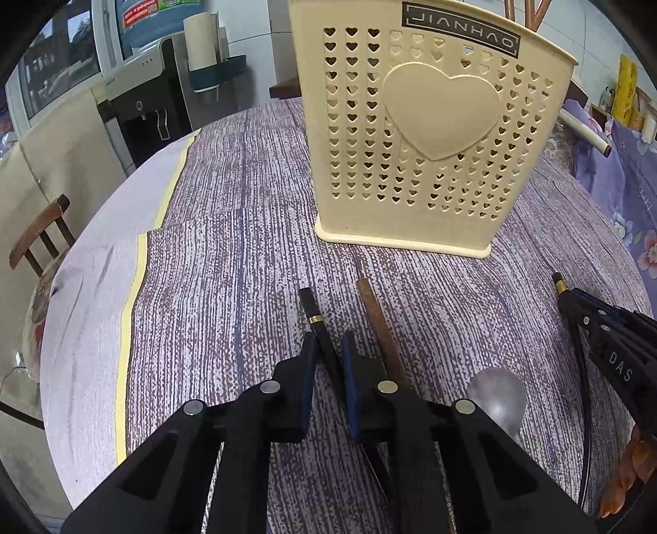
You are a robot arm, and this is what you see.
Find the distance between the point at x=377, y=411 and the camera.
The z-distance from the camera to the point at x=377, y=411 is 0.070 m.
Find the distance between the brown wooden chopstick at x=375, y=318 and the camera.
The z-distance from the camera to the brown wooden chopstick at x=375, y=318 is 0.136 m.
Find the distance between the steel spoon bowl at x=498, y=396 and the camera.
The z-distance from the camera to the steel spoon bowl at x=498, y=396 is 0.103 m.
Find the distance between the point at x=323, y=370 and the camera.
The z-distance from the camera to the point at x=323, y=370 is 0.120 m.
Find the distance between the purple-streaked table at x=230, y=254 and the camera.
The z-distance from the camera to the purple-streaked table at x=230, y=254 is 0.170 m.
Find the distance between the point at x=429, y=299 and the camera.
The z-distance from the camera to the point at x=429, y=299 is 0.142 m.
